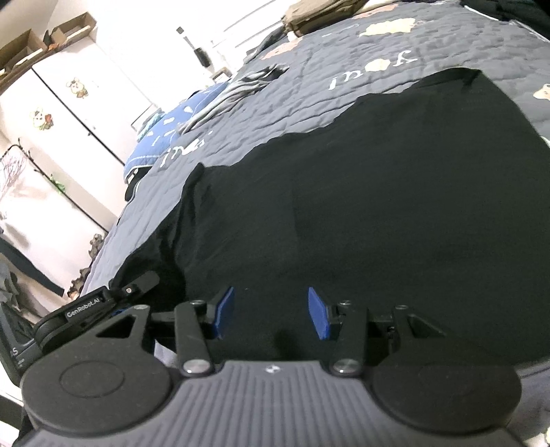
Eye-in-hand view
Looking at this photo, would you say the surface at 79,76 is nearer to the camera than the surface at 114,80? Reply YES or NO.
YES

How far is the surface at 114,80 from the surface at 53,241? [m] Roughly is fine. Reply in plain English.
My estimate is 1.6 meters.

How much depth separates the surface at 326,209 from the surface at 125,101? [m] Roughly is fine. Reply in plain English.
Roughly 1.7 meters.

